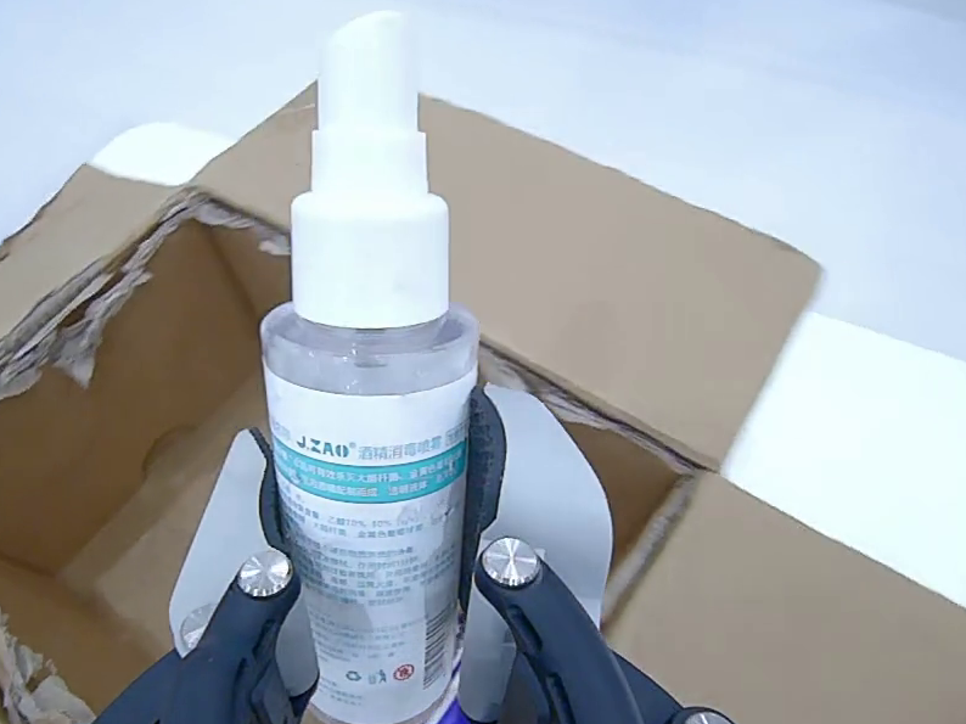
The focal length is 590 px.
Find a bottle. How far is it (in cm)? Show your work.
Position in the image: (370, 369)
Edges: (267, 383), (475, 366)
Size in pixels = √((475 − 267)² + (383 − 366)²) = 209 px
True size ≈ 3.6 cm
Depth = focal length × true size / size in pixels = 590 × 3.6 / 209 = 10.2 cm
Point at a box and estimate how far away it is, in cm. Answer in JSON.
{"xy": [55, 477], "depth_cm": 35.0}
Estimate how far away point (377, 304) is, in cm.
9.5
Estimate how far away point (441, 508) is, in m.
0.110
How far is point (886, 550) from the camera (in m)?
0.357
